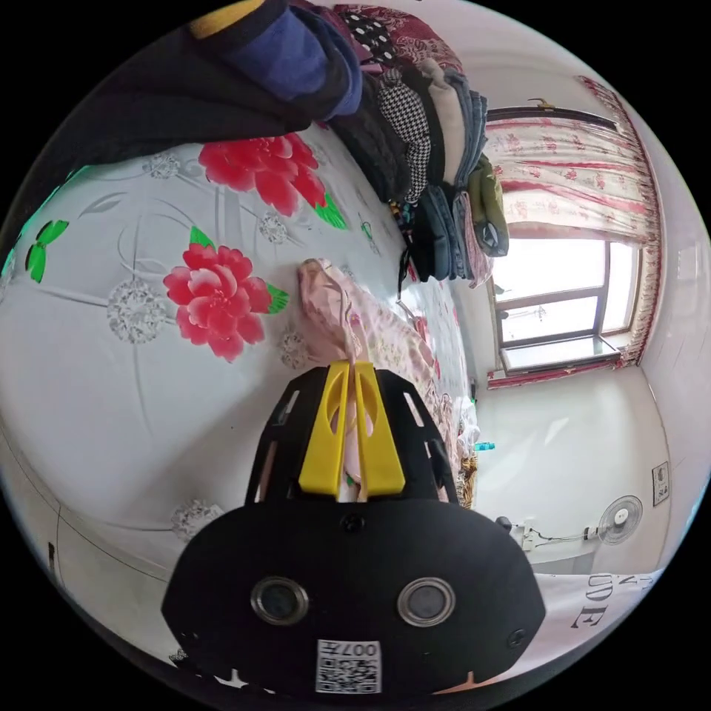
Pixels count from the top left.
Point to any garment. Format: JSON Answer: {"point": [385, 332]}
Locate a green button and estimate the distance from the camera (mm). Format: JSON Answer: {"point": null, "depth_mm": null}
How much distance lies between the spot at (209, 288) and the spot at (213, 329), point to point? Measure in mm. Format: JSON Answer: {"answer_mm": 27}
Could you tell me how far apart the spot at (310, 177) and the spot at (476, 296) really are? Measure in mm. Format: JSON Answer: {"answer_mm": 1918}
